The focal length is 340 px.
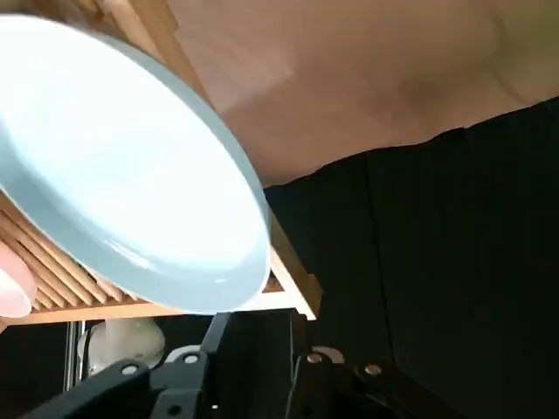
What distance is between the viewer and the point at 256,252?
0.18m

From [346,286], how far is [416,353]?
161mm

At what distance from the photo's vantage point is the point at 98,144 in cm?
18.7

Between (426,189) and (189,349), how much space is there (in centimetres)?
57.0

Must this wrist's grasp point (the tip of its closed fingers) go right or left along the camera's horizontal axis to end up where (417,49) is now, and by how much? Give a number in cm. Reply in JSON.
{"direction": "right", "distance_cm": 16.6}

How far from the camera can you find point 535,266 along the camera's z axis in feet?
1.68

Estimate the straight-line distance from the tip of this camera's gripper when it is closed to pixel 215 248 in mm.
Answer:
71

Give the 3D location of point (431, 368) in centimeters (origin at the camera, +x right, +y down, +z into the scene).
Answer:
(25.3, 26.4, 56.1)

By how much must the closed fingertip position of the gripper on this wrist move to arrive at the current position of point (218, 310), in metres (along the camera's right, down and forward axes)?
(-0.030, 0.007, 0.053)

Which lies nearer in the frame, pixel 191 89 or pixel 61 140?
pixel 191 89

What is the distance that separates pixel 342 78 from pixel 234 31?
15.2 centimetres

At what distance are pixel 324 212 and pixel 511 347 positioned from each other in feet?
1.23

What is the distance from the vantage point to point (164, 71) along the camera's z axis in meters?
0.13

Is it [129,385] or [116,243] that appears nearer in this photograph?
[129,385]

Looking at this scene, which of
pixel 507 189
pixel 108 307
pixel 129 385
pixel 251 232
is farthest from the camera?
pixel 507 189

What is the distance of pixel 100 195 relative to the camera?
0.737 ft

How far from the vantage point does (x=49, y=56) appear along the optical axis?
5.51 inches

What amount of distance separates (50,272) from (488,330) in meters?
0.60

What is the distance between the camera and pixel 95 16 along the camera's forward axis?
0.437 feet

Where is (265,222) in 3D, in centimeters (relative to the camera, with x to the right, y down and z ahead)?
(-0.6, 0.5, 14.9)

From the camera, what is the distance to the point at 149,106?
0.483 feet

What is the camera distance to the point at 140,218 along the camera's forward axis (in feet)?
0.74

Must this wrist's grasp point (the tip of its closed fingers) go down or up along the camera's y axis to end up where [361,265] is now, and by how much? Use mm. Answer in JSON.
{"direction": "down", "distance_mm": 48}

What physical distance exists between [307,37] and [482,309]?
19.18 inches

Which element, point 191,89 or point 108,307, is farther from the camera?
point 108,307

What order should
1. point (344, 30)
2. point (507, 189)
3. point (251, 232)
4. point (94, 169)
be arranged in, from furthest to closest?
1. point (507, 189)
2. point (344, 30)
3. point (94, 169)
4. point (251, 232)

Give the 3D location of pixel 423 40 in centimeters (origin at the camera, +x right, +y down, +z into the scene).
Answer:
(15.8, -18.9, 37.1)
